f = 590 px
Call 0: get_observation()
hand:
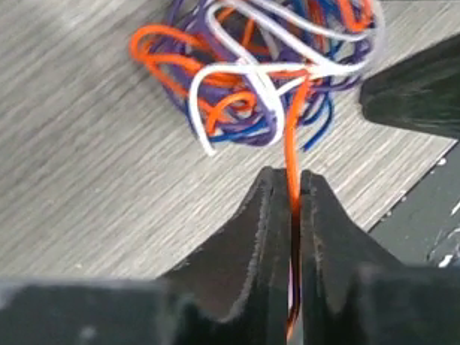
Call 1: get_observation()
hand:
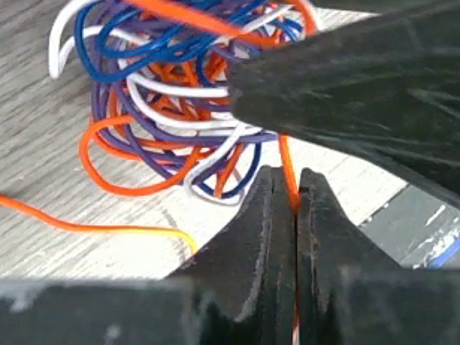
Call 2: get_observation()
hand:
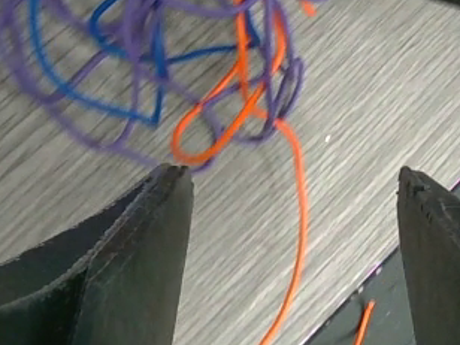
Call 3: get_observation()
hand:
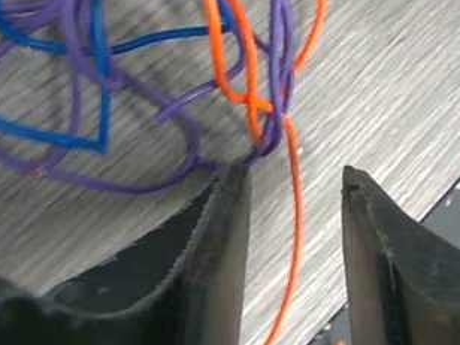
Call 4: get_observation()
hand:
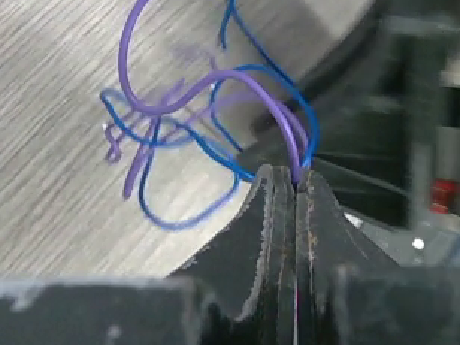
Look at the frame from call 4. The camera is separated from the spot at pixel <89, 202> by 25.8 centimeters.
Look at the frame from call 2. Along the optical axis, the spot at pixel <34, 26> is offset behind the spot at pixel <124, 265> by 6.0 centimeters.
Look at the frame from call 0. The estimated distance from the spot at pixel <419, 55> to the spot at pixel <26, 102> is 11.2 centimeters.
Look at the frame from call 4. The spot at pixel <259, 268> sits 8.5 centimeters from the camera.
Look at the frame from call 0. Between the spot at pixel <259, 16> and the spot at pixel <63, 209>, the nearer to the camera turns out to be the spot at pixel <259, 16>.
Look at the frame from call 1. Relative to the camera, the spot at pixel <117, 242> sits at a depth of 18.7 centimeters.
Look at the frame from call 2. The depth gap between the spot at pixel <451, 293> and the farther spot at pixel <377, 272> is 13.1 centimeters.
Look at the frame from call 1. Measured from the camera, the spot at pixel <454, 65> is 8.2 centimeters away.
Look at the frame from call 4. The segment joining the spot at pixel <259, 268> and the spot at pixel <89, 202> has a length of 18.4 centimeters.
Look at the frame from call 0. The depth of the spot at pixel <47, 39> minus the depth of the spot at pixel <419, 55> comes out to 3.0 centimeters.
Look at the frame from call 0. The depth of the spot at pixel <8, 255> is 19.1 centimeters.
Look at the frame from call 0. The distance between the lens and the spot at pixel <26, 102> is 17.7 centimeters.
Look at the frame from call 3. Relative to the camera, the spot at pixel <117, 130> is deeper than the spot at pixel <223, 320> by 3.8 centimeters.
